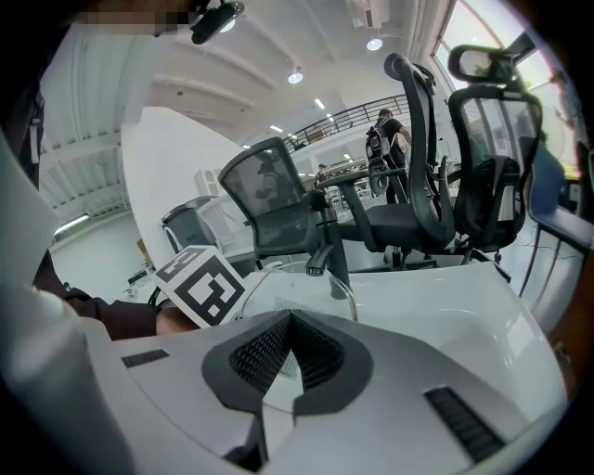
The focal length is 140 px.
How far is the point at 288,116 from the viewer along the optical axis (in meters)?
4.251

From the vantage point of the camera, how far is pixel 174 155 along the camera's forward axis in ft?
5.885

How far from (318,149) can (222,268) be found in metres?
5.669

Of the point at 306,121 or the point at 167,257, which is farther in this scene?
the point at 306,121

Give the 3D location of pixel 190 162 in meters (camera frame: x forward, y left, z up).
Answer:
(2.070, 1.915, 1.496)

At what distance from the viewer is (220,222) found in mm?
1067

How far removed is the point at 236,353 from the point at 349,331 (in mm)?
61

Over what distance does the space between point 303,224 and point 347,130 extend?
16.990 feet

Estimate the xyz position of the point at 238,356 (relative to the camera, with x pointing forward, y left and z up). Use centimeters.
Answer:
(5.4, 2.7, -5.6)

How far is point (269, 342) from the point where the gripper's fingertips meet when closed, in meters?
0.033

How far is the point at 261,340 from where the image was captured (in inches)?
2.74

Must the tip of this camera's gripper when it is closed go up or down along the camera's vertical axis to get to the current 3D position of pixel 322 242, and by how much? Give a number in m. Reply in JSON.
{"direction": "up", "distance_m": 0.053}

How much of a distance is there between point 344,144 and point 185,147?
4705 millimetres

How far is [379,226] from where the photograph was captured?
1.692 feet

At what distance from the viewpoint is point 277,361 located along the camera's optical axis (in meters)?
0.082

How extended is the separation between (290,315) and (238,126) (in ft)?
20.452

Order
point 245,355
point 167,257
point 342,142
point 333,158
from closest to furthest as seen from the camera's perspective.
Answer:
point 245,355
point 167,257
point 342,142
point 333,158

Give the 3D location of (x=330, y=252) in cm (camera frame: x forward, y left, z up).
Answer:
(22.2, -6.2, -1.7)

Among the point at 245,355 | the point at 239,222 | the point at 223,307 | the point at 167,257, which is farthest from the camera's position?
the point at 167,257

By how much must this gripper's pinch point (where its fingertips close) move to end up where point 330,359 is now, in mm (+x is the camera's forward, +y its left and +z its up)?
(-44, -28, -12)

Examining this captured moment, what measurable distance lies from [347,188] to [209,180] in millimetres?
2679

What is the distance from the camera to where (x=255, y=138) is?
4.515 m

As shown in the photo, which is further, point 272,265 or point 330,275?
point 272,265

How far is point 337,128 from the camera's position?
400.8 cm

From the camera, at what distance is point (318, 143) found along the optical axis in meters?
4.374

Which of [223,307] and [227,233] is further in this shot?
[227,233]

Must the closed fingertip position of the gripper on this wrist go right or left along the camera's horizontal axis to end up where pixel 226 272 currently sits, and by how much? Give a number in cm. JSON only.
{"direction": "left", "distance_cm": 6.1}
